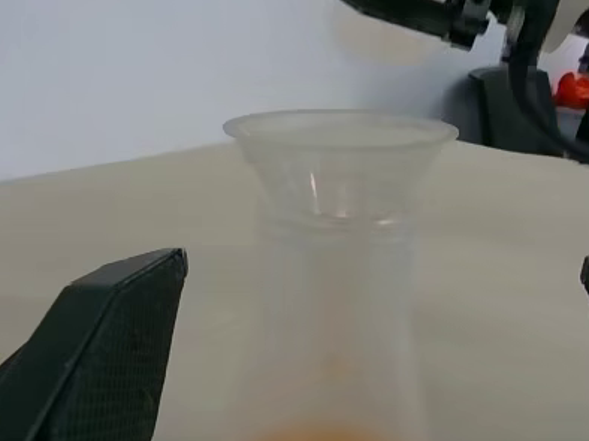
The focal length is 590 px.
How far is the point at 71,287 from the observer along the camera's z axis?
0.078 m

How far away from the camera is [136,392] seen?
0.078 m

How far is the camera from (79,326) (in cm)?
6.9

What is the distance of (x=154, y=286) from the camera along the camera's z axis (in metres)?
0.089

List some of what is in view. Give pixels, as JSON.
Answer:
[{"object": "clear flared-lip flask", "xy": [340, 369]}]

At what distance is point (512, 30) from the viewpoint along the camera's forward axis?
197mm

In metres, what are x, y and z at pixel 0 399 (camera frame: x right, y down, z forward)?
(-0.030, 0.018, 0.061)

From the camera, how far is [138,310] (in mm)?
81

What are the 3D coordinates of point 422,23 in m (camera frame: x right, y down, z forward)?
(0.051, -0.079, 0.233)

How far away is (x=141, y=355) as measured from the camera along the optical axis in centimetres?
8.1

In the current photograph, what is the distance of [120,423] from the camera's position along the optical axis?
7.3cm
